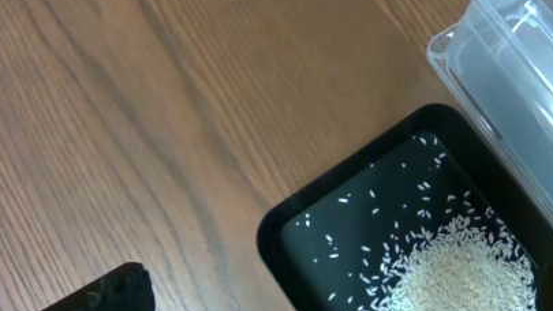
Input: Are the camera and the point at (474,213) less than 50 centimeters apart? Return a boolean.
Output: True
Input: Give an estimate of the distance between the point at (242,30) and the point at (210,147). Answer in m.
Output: Around 0.110 meters.
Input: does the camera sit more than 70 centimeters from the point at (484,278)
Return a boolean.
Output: False
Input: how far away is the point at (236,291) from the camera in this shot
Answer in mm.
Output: Around 337 millimeters.
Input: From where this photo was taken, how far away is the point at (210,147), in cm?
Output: Around 36.6 centimeters.
